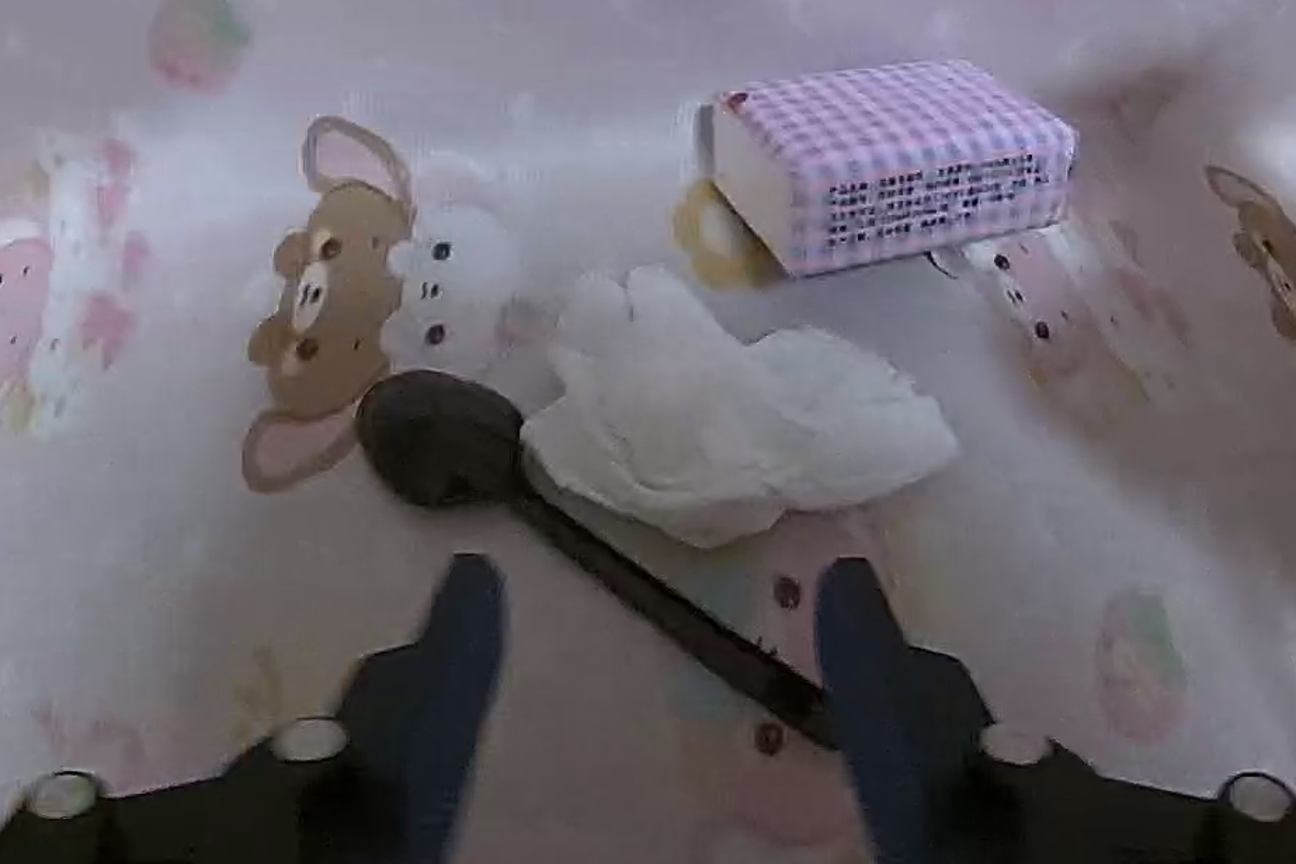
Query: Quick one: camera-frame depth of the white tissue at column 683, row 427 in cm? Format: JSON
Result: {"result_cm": 15.8}
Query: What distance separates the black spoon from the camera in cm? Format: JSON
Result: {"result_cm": 16.6}
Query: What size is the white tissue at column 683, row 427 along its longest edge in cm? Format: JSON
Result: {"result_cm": 7.3}
